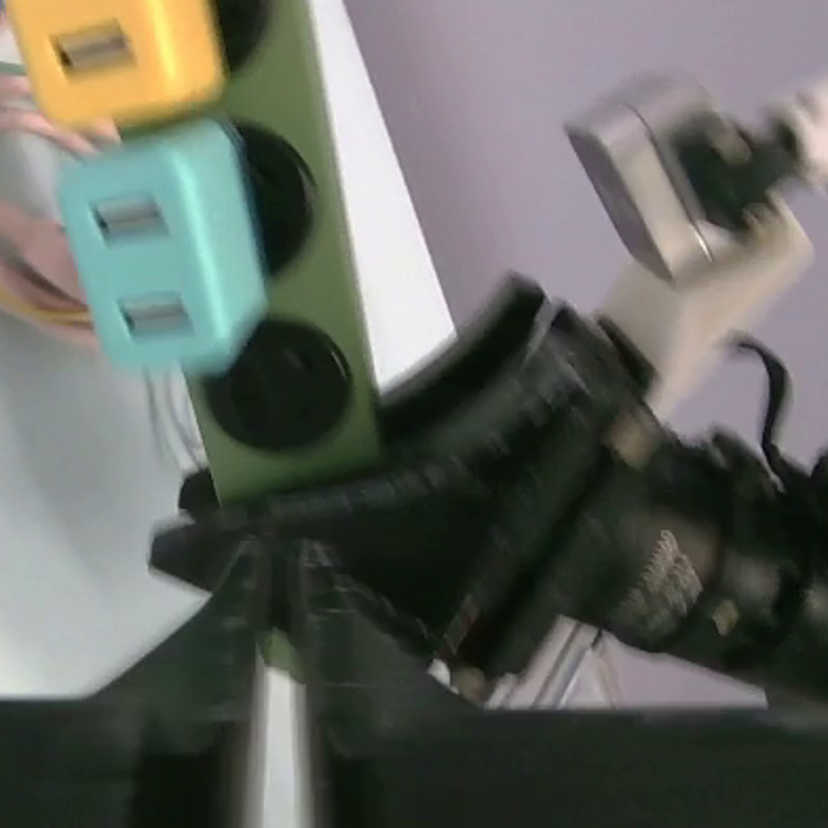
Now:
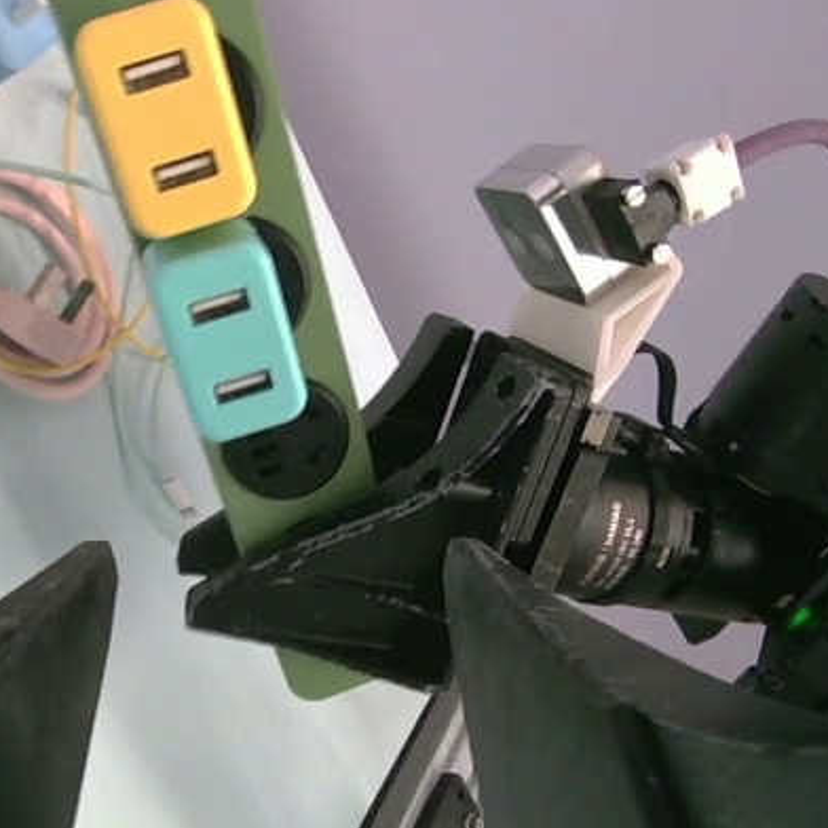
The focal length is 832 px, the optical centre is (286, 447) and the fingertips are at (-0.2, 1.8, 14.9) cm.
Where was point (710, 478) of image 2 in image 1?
[817, 531]
